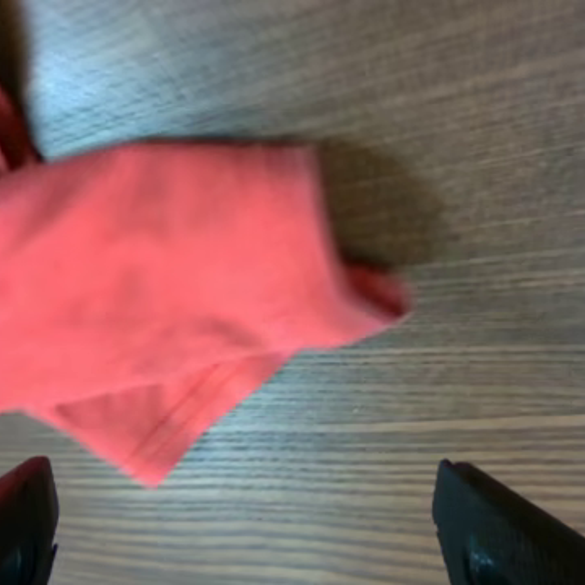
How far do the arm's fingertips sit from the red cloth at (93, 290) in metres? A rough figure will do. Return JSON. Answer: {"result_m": 0.09}
